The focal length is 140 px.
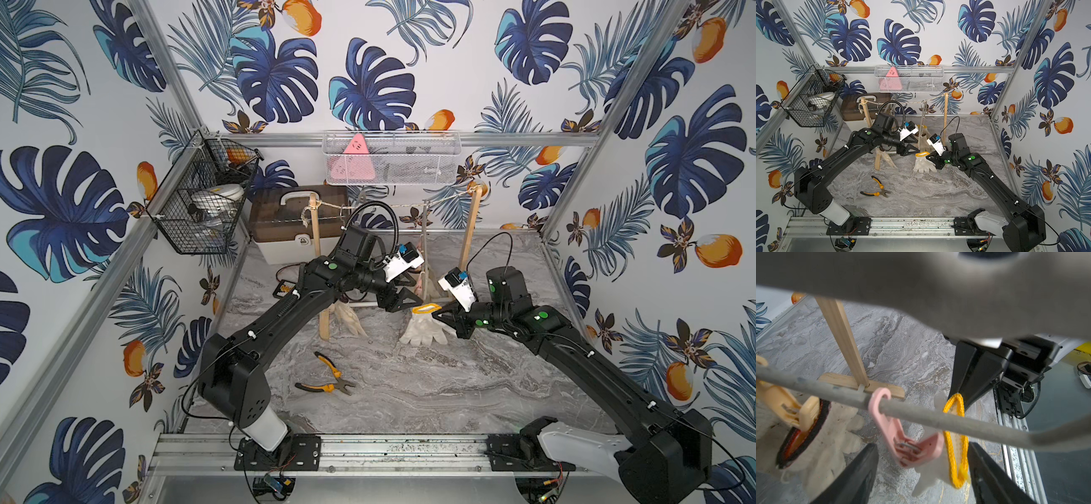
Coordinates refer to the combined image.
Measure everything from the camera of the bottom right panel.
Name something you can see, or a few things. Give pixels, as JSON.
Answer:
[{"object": "grey hanger bar", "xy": [921, 413]}, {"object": "yellow cuff", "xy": [956, 448]}, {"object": "pink clip", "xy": [914, 448]}]

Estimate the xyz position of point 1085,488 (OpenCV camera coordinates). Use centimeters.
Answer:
(40.4, 25.7, 36.2)

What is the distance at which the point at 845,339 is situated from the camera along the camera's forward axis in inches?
8.98

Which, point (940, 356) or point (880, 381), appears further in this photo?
point (940, 356)

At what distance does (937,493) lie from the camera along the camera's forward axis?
0.996 feet

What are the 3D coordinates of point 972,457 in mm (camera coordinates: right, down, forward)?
(31, 46, 90)

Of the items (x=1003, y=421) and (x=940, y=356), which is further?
(x=940, y=356)

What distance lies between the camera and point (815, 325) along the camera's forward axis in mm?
457

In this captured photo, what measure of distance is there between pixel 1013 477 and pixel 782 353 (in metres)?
0.68

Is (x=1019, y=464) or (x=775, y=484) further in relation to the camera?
(x=1019, y=464)

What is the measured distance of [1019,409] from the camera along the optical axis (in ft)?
1.42

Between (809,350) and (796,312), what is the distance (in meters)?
0.18

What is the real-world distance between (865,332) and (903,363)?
17.7cm

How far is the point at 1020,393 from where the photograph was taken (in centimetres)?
46.2

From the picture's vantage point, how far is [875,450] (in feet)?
0.32

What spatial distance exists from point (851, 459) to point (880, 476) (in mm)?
68

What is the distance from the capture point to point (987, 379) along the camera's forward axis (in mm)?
151

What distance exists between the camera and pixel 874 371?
41.5 centimetres
